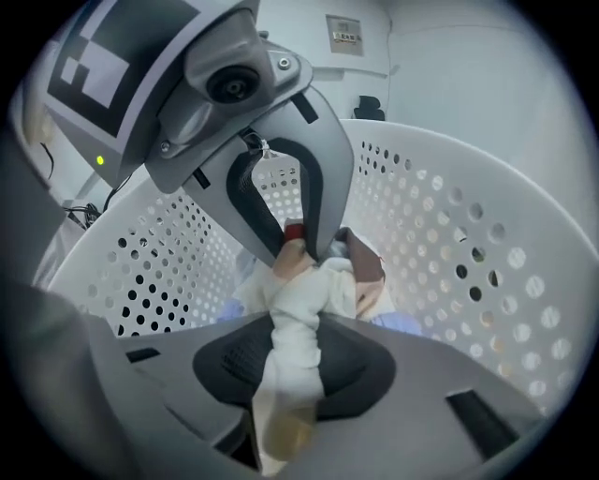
Which is nearest the camera out of the spot at (288, 336) and the spot at (303, 134)? The spot at (303, 134)
Need depth of the spot at (310, 234) from the camera. About 0.109 m
camera to the spot at (343, 189) distance pls About 0.085 m
Range to the spot at (265, 340)? About 0.084 m
Please tell me the depth of the spot at (321, 222) as seen from the camera. About 0.098 m
Checking: how far is the spot at (190, 183) from my camera right now? About 0.071 m
